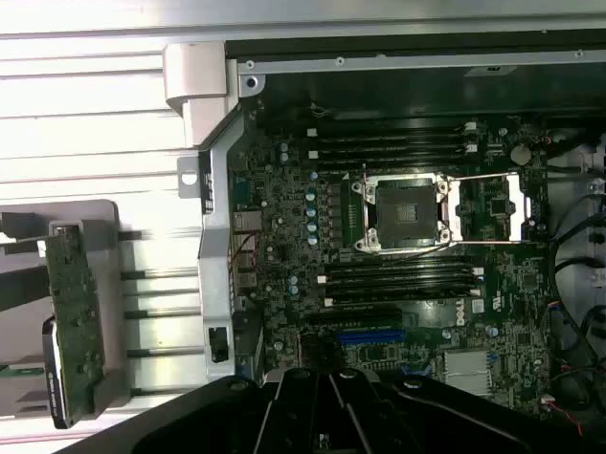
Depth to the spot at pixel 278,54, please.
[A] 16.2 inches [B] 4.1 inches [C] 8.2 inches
C
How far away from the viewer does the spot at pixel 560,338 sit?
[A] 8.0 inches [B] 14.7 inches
B
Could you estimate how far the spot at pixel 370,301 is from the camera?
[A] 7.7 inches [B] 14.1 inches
B
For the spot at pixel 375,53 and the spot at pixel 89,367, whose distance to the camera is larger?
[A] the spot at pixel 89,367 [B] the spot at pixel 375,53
A
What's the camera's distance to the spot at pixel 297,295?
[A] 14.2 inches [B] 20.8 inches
A
